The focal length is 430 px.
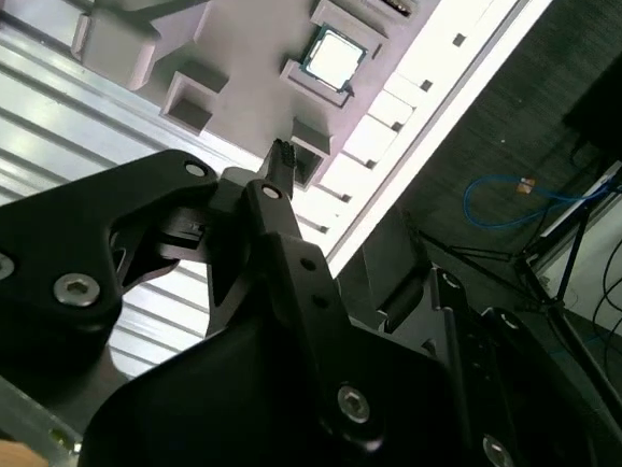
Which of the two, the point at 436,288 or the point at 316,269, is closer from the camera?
the point at 316,269

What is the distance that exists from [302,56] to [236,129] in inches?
3.21

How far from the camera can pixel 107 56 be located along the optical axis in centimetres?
19.2

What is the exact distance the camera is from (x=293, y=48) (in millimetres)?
319

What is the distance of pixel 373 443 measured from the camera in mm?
62

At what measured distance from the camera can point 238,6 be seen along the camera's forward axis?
0.997 feet

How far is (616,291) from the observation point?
137.2 cm

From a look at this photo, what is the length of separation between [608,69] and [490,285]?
75.1 centimetres

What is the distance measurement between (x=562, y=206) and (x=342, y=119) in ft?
4.10

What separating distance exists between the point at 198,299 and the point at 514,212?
1.20 m

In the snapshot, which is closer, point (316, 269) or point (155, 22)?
point (316, 269)

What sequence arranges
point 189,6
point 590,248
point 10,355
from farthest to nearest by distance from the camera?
point 590,248 > point 189,6 > point 10,355

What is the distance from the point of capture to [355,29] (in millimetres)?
303

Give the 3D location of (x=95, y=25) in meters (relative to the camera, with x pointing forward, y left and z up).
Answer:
(0.185, 0.097, 0.093)

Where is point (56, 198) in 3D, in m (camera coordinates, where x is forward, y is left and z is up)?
(0.079, 0.048, 0.007)

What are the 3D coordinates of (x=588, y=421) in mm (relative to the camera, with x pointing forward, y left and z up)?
(98, -63, -43)

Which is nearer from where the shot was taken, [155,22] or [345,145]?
[155,22]

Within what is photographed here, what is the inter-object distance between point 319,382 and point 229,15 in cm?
30.9

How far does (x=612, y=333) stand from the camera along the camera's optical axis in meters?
1.47

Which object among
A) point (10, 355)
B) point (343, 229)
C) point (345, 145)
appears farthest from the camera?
point (343, 229)

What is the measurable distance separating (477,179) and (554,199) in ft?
0.88

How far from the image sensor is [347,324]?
0.08 meters

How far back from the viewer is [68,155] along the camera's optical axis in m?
0.38
